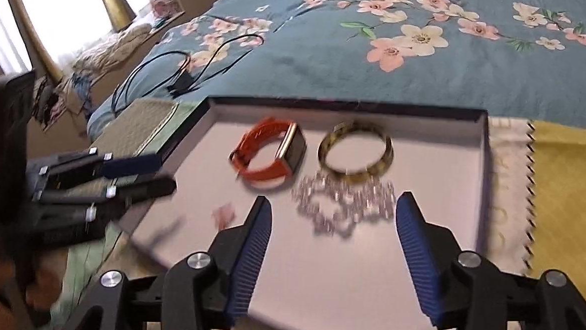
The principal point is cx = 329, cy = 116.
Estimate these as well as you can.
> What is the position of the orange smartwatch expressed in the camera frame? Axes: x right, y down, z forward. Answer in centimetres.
(-3.5, 2.3, 25.2)
